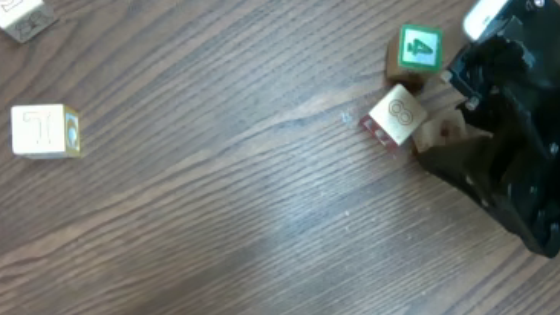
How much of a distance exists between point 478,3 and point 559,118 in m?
0.066

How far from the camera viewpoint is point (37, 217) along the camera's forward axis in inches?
13.42

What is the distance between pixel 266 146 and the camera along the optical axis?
0.353m

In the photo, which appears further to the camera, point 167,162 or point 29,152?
point 167,162

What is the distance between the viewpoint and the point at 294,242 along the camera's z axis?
346 mm

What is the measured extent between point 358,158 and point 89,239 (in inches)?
7.55

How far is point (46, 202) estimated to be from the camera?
0.342 m

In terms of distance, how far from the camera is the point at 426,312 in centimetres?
34.4

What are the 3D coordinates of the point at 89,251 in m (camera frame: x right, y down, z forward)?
(-0.126, 0.063, 0.339)

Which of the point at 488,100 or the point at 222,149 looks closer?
the point at 488,100

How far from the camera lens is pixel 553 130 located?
0.747 feet

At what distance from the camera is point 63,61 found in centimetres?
35.4

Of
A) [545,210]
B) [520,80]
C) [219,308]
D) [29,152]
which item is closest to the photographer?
[520,80]

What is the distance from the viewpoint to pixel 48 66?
1.159ft

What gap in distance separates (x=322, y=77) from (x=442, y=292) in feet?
0.587

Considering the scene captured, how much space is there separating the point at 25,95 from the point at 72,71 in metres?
0.035

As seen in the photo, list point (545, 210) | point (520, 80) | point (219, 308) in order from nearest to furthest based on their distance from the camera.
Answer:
point (520, 80), point (545, 210), point (219, 308)

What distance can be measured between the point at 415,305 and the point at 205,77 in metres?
0.220

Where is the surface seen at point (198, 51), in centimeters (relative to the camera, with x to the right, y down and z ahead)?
(-5.6, -7.4, 35.9)

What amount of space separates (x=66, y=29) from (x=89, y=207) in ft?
0.401

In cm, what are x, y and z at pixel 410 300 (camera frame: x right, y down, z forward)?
(9.4, 10.3, 34.4)

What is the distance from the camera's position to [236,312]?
33.8 cm
